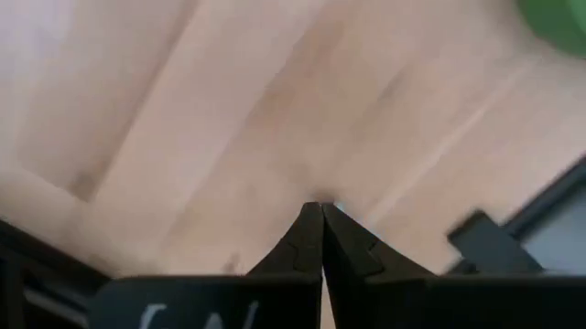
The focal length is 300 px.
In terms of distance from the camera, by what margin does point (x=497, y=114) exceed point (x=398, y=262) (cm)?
8.7

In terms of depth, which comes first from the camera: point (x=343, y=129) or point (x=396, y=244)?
point (x=343, y=129)

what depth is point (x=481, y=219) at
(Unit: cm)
16.8

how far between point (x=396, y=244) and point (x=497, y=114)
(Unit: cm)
9.1

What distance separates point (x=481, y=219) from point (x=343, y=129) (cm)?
9.6

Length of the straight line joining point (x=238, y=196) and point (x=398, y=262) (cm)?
12.2

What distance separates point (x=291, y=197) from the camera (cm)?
17.2

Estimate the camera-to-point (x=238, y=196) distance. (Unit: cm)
17.2

